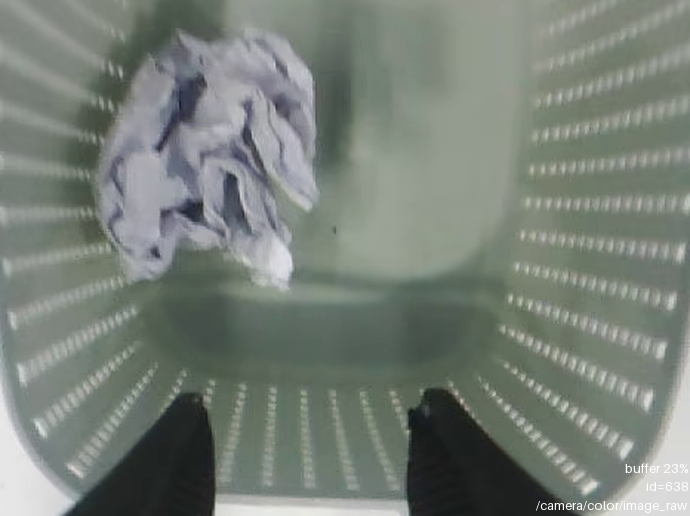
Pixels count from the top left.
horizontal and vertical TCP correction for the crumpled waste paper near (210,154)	left by 2.7 centimeters, up by 1.3 centimeters
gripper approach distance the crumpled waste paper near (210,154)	10.9 centimeters
